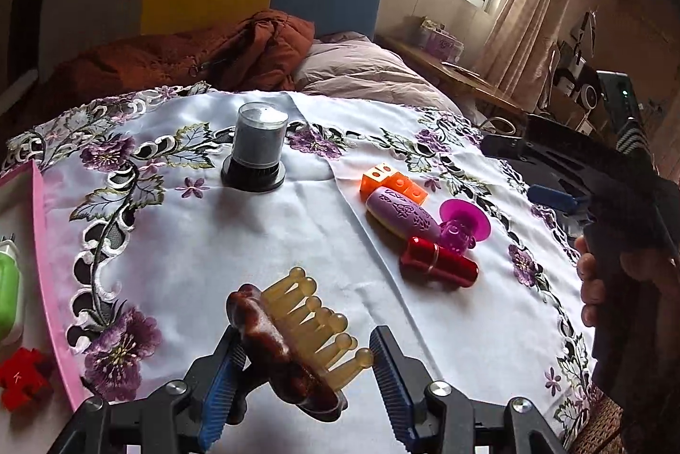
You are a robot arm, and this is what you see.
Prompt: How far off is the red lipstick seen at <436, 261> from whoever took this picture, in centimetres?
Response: 21.7 centimetres.

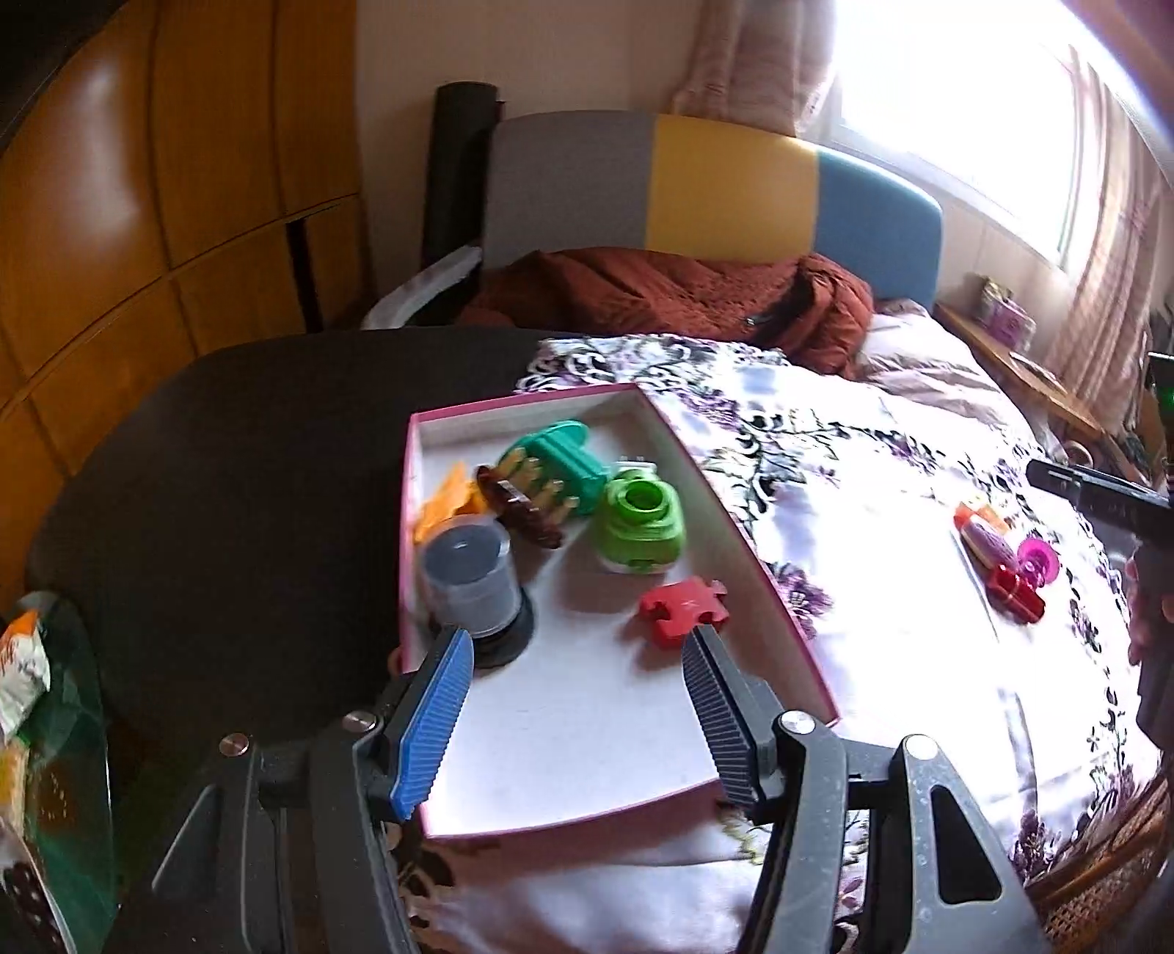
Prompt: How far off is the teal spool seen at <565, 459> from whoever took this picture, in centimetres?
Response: 28.4 centimetres.

